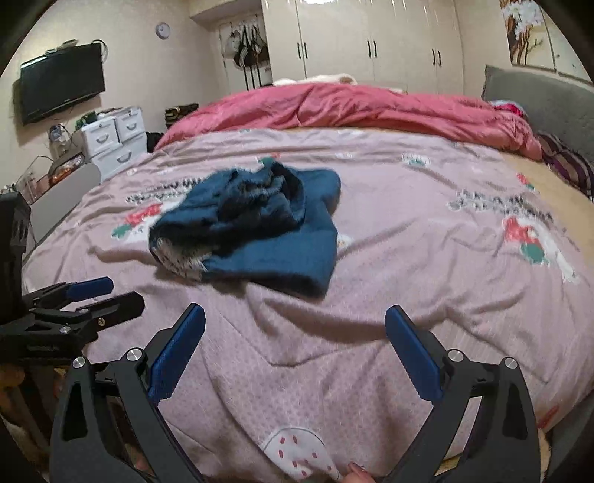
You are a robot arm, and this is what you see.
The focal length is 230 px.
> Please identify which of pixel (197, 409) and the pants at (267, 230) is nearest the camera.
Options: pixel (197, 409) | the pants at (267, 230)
pixel (197, 409)
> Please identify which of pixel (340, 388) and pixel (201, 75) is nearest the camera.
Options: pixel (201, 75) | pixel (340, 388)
pixel (340, 388)
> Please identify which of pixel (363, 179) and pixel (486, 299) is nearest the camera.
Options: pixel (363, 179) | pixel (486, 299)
pixel (486, 299)
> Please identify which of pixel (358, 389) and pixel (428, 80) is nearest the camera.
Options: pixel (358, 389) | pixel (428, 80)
pixel (358, 389)
